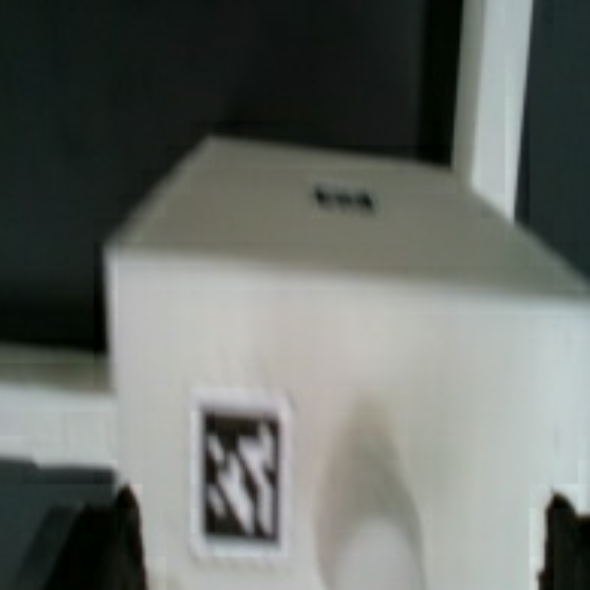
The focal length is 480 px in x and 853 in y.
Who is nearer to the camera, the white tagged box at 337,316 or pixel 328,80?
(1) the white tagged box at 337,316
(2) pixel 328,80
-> (1) the white tagged box at 337,316
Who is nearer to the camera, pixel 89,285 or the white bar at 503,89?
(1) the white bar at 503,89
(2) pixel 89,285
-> (1) the white bar at 503,89
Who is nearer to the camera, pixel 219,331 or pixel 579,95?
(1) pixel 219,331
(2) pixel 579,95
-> (1) pixel 219,331
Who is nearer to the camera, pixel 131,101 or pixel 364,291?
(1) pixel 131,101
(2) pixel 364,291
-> (2) pixel 364,291
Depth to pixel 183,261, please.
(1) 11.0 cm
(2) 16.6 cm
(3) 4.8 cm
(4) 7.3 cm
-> (1) 11.0 cm
